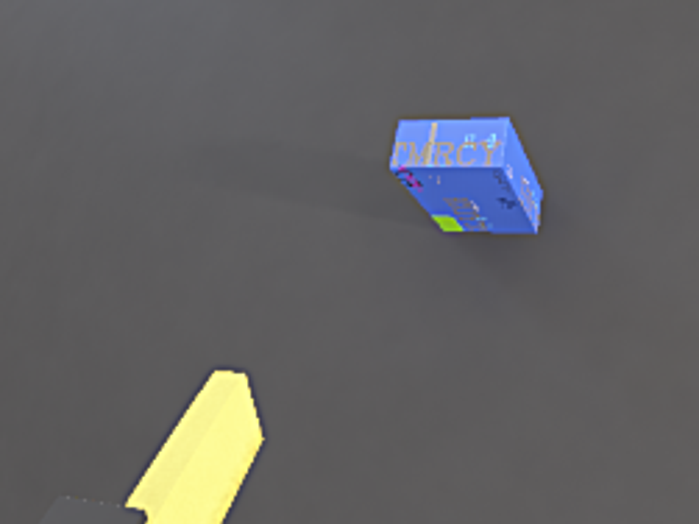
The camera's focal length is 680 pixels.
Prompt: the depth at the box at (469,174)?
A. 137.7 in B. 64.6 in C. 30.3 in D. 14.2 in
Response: D

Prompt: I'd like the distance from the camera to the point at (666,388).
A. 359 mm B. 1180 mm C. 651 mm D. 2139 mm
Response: A

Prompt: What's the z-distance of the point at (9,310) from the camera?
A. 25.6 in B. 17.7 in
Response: A

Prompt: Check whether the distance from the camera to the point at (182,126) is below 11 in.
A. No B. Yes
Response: A

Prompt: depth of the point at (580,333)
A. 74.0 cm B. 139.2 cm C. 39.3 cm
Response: C

